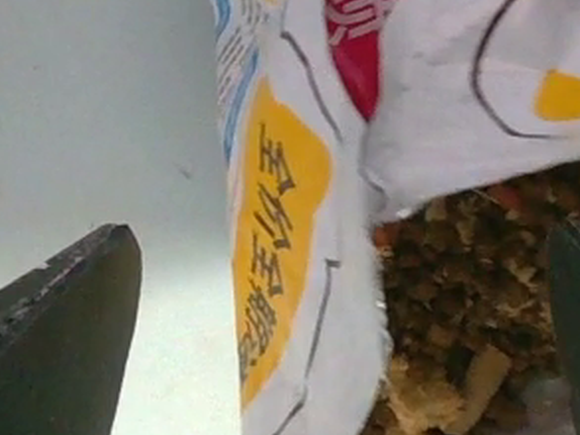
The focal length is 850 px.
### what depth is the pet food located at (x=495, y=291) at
~9.8 in

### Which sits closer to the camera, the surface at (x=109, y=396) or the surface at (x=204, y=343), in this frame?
the surface at (x=109, y=396)

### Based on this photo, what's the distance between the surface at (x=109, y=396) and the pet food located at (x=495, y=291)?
~5.7 in

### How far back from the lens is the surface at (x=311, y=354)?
~7.2 in

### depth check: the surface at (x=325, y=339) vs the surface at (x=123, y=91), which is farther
the surface at (x=123, y=91)

